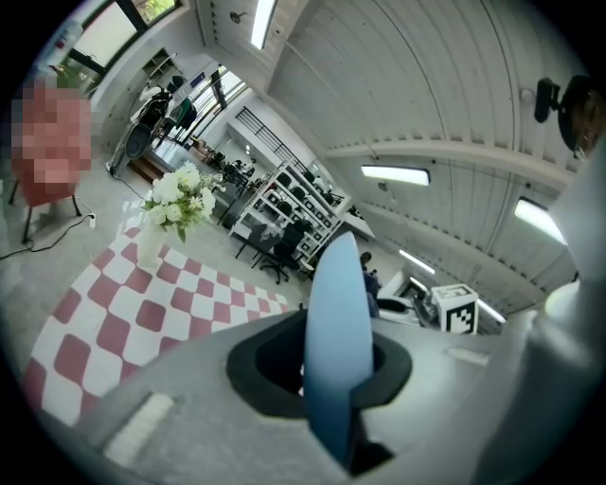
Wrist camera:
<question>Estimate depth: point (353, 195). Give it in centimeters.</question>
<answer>402.1 cm</answer>
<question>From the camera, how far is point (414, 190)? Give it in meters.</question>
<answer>2.216 m</answer>
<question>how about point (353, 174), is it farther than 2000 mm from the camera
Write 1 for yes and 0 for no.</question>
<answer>1</answer>
